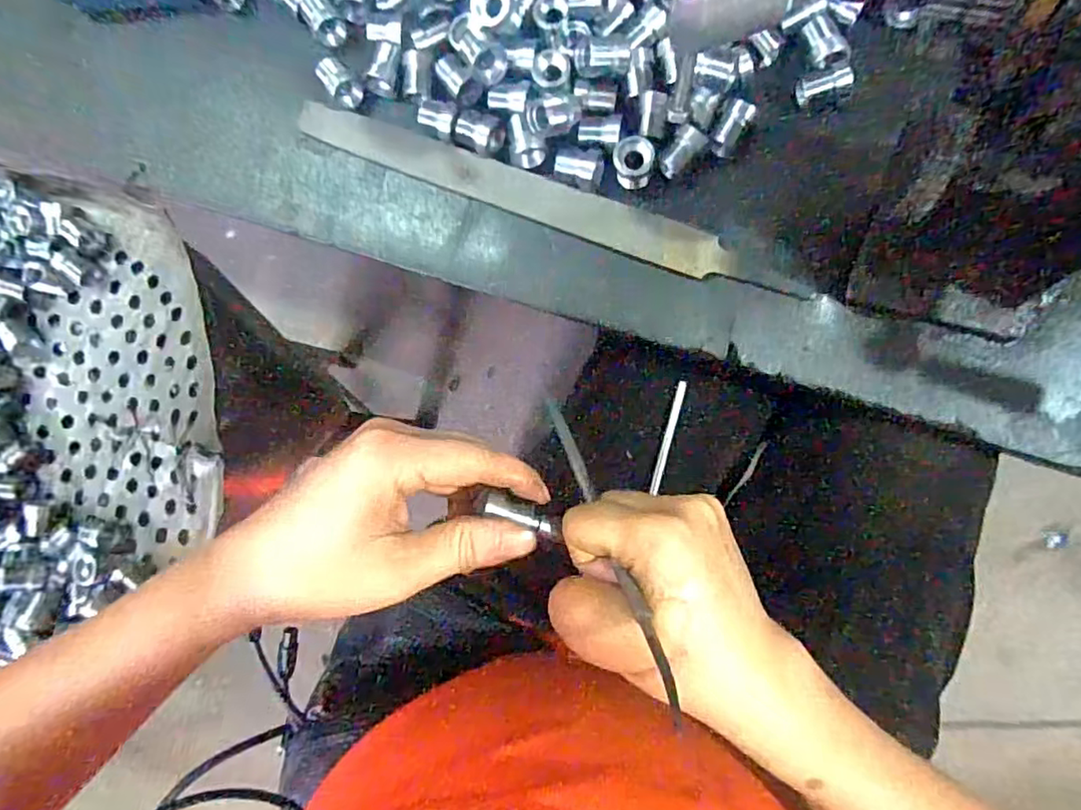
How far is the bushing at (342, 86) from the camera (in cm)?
34.9
